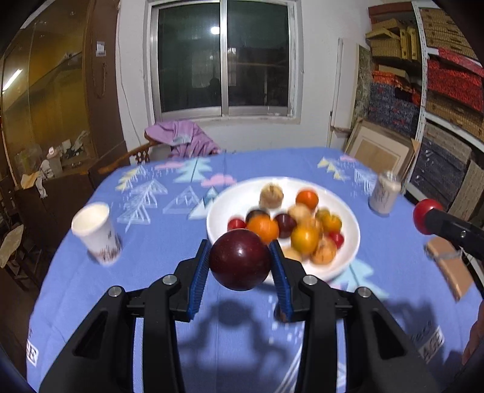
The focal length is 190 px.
> Depth to the dark red plum @ column 240, row 259, please. I need it in centimetres.
10.0 cm
> Depth to the white bowl @ column 351, row 224, please. I need it in centimetres.
28.0 cm
> Depth to the paper cup @ column 95, row 234, please. I need it in centimetres.
20.4 cm
> Depth to the round table @ column 156, row 252, please. I need it in centimetres.
27.4 cm
> Can you estimate how wide the dark red plum @ column 240, row 259 actually is? I need it in centimetres.
3.7 cm
